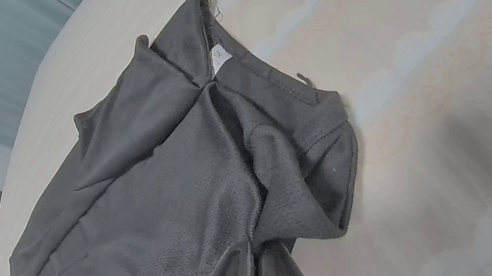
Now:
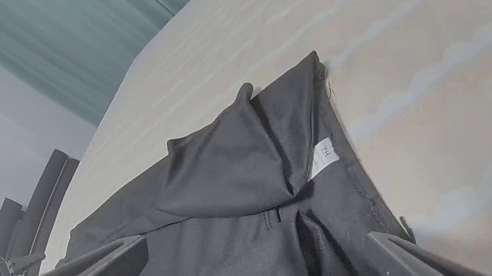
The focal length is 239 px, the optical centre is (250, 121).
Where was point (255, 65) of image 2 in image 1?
[154, 25]
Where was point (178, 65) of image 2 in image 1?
[81, 54]
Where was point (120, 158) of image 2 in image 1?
[38, 166]
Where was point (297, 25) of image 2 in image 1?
out of view
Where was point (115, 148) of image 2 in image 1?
[31, 158]
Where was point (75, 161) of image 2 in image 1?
out of view
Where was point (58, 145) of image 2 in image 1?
out of view
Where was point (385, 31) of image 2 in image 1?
out of view
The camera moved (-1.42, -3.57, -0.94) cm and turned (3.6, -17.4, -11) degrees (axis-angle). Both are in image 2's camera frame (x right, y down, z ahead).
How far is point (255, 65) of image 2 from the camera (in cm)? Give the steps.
Match in image 1: (154, 25)
Lens distortion: too large to triangulate
Depth by eye ~ 29.2 cm
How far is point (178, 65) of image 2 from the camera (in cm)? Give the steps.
Match in image 1: (81, 54)
Lens distortion: too large to triangulate
Depth by eye ~ 54.7 cm
